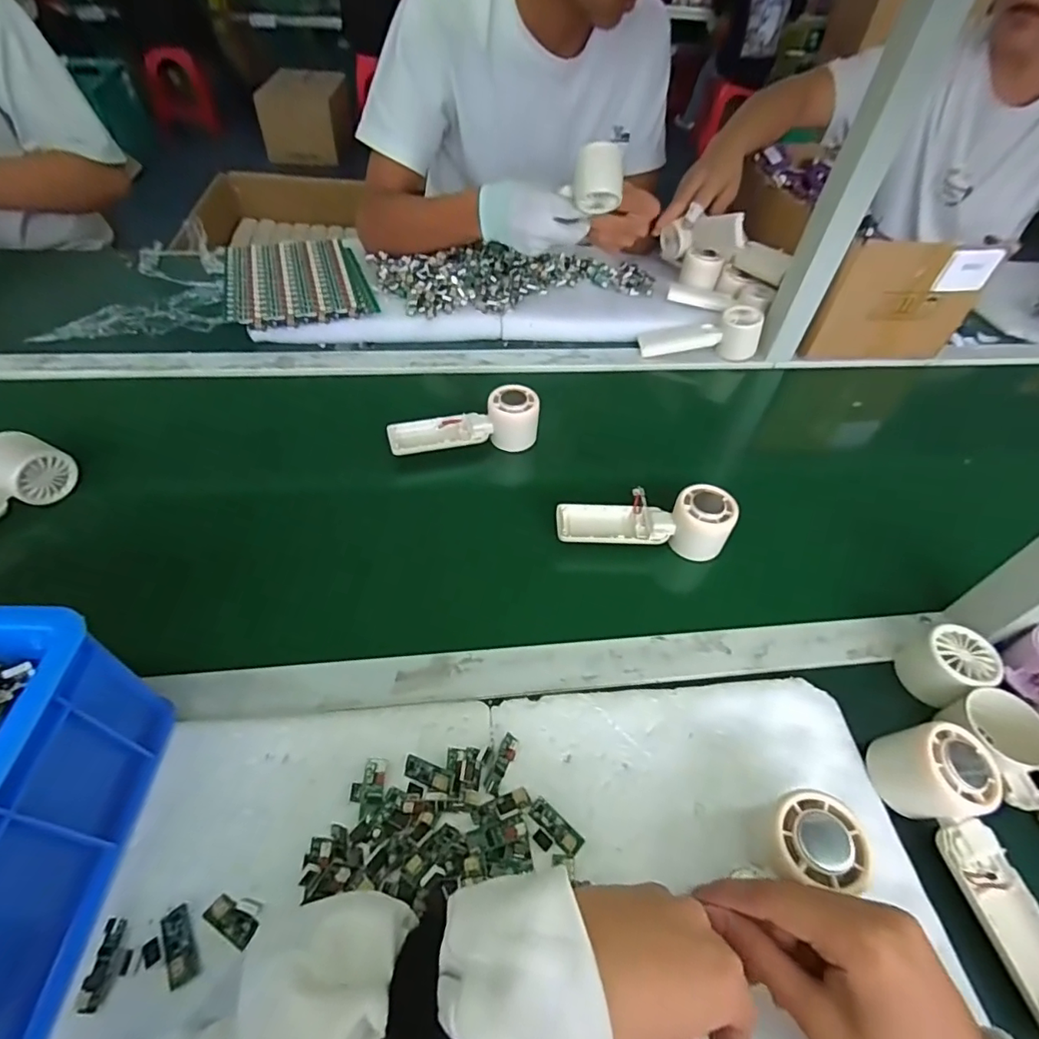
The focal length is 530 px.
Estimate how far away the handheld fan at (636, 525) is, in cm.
52.1
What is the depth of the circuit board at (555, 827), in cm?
35.0
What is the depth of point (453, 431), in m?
0.571
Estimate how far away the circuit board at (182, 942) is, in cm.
29.8
